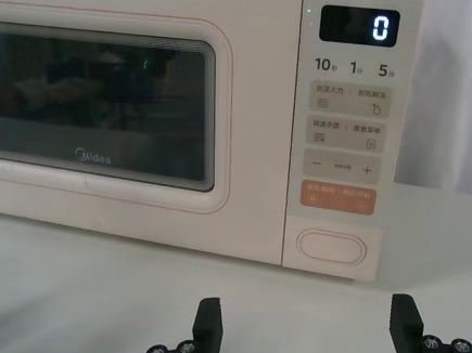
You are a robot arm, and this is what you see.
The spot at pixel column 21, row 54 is 17.2 cm above the table.
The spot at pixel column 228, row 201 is 7.0 cm above the table.
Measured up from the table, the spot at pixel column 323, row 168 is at 11.2 cm.
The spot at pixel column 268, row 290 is 0.0 cm above the table.
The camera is 24.2 cm above the table.
